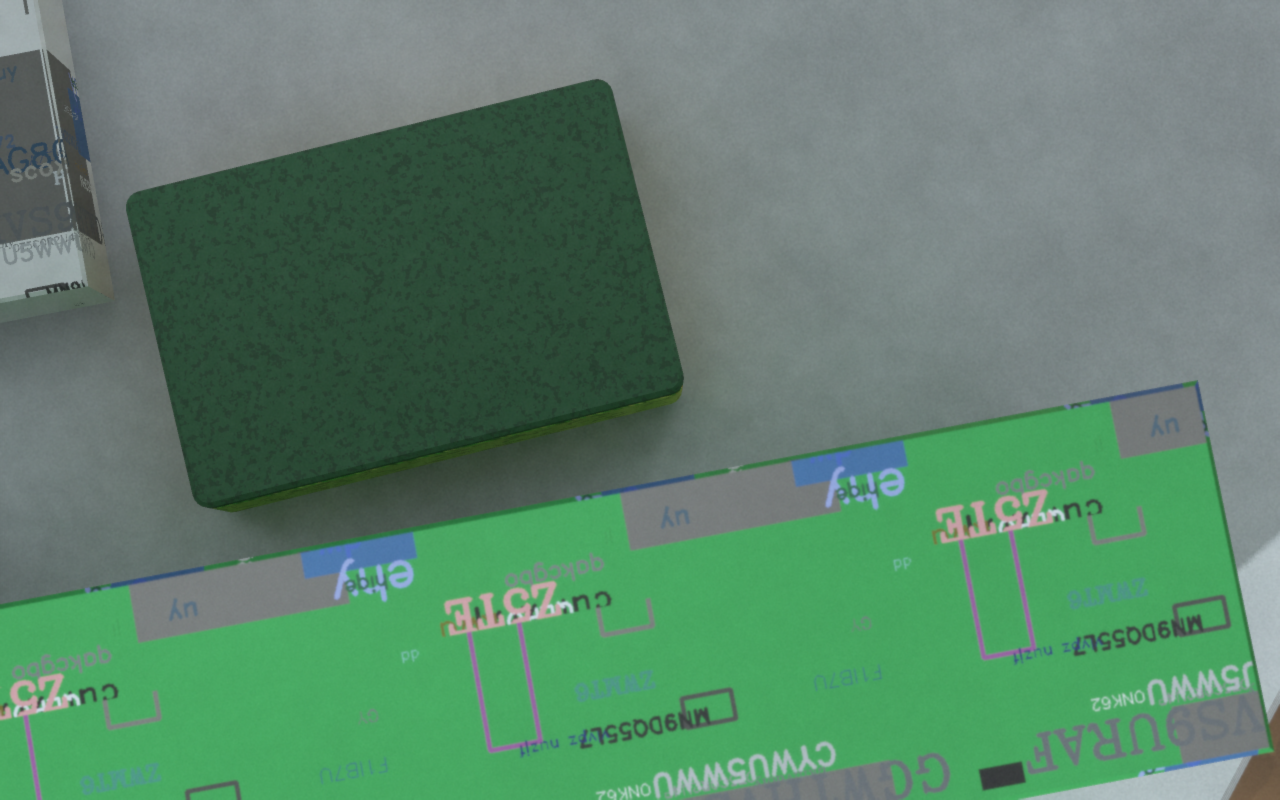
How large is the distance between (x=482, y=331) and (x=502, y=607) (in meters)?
0.144

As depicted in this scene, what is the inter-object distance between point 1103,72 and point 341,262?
0.172 meters

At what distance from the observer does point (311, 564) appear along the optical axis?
365mm

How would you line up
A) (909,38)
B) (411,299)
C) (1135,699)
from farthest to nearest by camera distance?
(909,38) > (411,299) > (1135,699)

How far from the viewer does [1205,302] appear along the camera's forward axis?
0.531 m

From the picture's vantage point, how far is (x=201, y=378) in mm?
500

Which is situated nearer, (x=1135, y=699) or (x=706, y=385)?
(x=1135, y=699)

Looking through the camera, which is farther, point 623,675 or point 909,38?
point 909,38

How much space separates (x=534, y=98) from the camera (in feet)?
1.653

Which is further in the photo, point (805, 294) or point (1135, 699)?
point (805, 294)

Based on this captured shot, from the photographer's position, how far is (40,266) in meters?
0.506

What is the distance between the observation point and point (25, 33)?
1.673 ft

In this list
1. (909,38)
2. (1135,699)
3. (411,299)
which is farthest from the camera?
(909,38)

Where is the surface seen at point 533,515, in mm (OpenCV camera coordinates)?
(-16, 17, 365)

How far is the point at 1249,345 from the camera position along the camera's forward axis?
0.530 metres

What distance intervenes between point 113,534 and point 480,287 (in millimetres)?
101

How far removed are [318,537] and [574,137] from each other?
104mm

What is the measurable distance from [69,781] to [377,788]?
0.046m

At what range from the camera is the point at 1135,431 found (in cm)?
36.6

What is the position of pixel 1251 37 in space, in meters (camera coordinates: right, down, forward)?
(0.134, -0.080, 0.536)

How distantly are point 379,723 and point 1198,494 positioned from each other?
127 mm

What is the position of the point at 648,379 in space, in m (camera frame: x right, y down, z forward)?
(0.002, -0.004, 0.499)

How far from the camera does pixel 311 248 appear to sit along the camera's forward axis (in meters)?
0.502
